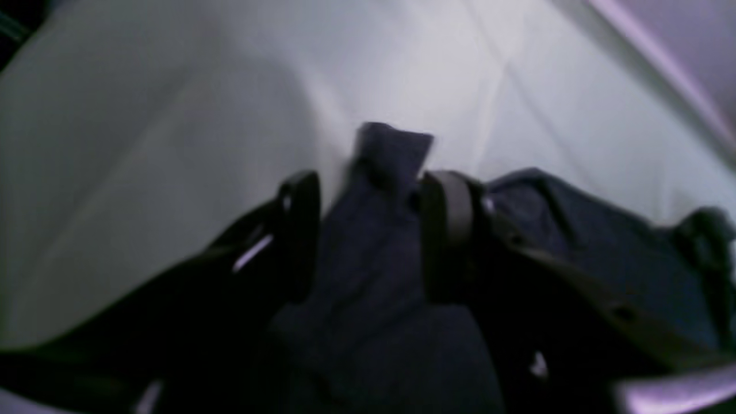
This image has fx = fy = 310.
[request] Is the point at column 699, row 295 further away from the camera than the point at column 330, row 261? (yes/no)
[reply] yes
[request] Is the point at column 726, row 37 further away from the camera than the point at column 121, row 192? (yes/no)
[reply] yes
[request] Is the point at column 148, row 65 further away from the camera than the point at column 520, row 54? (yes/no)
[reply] no
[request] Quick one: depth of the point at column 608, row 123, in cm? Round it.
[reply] 40cm
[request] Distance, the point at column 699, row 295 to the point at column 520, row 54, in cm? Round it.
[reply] 34cm
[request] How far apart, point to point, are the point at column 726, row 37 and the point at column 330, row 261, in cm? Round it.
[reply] 70cm
